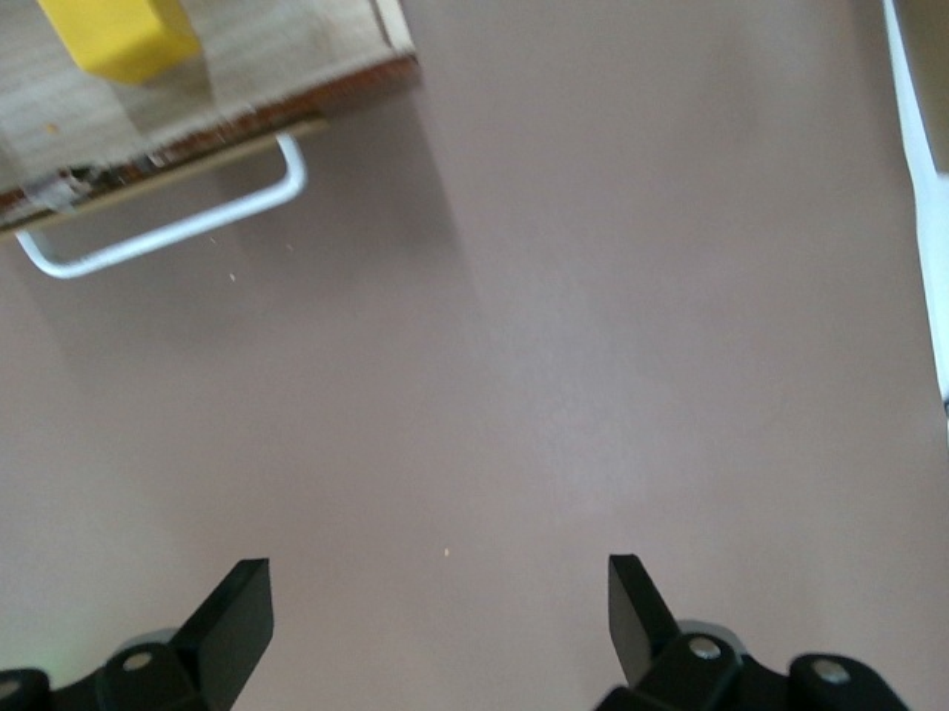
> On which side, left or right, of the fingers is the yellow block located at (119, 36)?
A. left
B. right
A
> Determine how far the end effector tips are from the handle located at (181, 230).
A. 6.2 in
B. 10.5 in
B
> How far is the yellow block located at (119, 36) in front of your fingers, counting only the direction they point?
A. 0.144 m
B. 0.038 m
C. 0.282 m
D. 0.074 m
A
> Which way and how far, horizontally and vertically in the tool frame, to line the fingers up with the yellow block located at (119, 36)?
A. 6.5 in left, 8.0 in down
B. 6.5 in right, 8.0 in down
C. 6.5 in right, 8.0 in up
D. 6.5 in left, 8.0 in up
D
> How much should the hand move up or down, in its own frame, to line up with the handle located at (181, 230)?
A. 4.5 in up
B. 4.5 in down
A
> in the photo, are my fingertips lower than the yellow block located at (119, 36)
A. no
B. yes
B
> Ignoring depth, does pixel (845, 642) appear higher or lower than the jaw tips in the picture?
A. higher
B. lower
B
